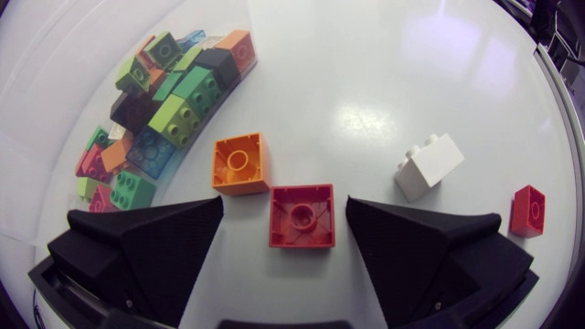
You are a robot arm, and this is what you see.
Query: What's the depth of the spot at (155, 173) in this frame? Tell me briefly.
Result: The depth is 0.132 m.
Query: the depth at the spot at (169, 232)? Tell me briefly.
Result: The depth is 0.062 m.
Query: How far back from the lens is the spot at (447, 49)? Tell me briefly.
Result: 0.160 m or so.
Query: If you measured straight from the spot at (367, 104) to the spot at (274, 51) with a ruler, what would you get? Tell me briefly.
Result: Close to 0.112 m.
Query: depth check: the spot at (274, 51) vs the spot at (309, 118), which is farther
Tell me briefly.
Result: It would be the spot at (274, 51).
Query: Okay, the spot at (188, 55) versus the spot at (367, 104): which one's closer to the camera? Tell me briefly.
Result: The spot at (188, 55) sits closer.
